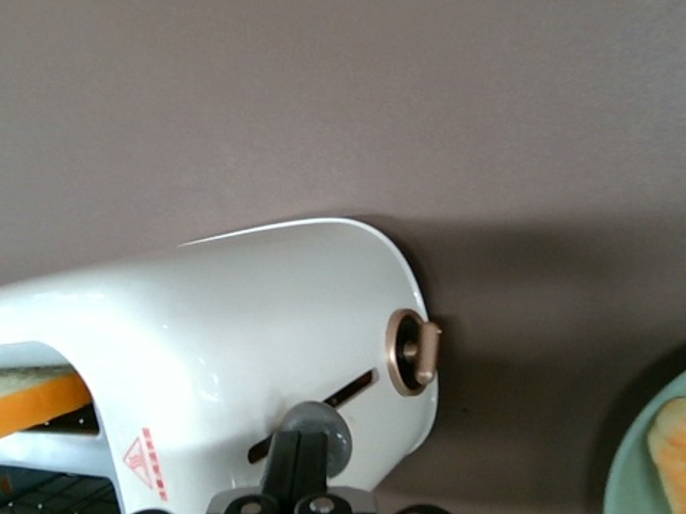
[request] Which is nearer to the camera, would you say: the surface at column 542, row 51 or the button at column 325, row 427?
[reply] button at column 325, row 427
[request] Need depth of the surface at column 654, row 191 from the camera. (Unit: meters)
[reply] 0.235
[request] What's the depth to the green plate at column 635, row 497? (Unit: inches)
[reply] 9.5
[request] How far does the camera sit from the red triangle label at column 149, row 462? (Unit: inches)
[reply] 6.8
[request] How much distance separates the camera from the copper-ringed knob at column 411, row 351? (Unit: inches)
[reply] 10.0
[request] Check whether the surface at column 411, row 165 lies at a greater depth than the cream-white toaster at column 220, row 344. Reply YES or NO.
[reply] YES.
